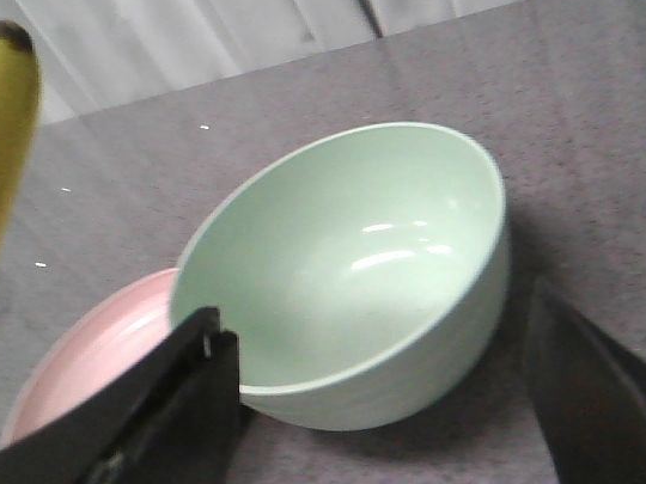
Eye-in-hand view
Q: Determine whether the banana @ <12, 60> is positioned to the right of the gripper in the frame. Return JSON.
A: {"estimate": false}
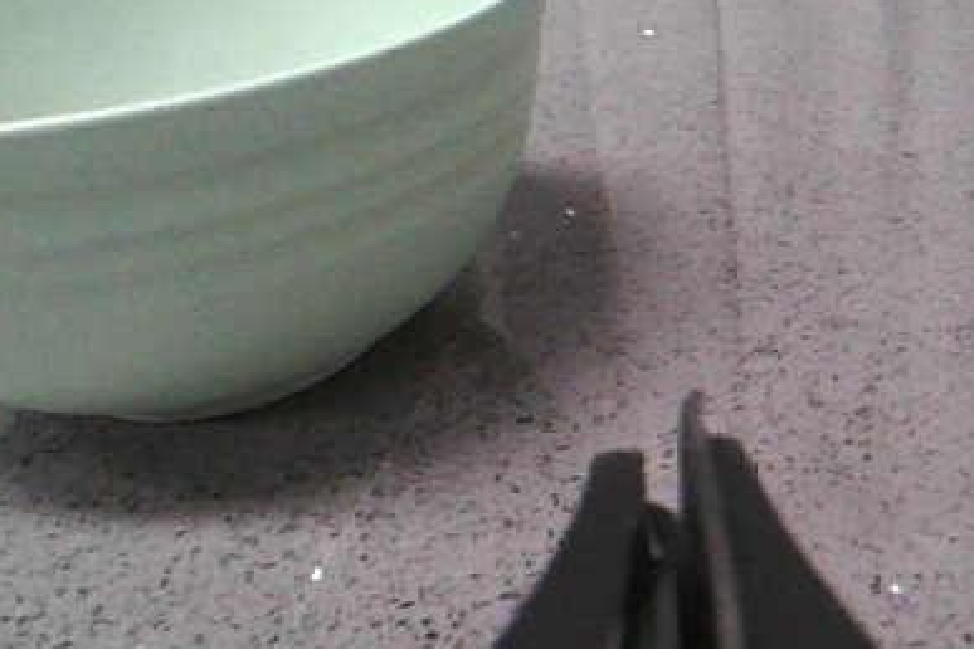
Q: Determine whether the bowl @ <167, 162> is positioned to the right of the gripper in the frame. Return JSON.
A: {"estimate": false}
